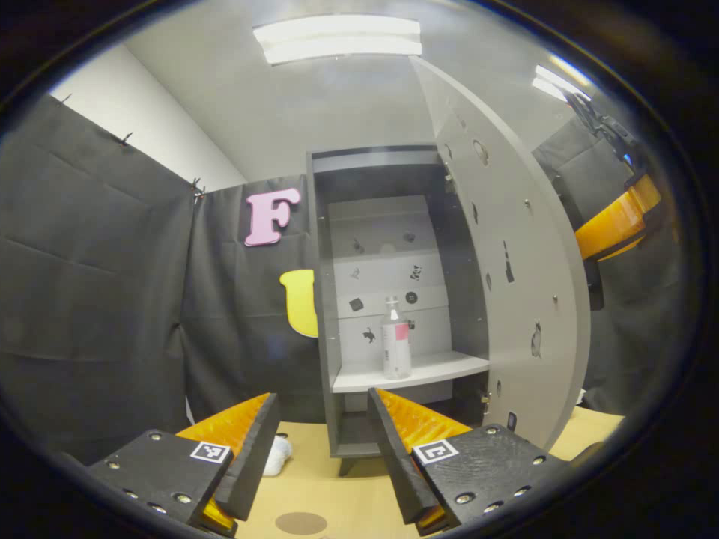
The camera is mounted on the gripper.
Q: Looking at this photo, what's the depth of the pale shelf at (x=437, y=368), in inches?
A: 19.4 in
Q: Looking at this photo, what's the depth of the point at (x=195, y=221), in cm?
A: 101.7 cm
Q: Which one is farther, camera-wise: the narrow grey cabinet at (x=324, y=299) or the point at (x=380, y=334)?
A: the point at (x=380, y=334)
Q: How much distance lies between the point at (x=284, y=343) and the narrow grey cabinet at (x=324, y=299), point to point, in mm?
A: 510 mm
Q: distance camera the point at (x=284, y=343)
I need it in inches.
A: 33.7 in
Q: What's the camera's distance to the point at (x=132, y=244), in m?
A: 0.626 m
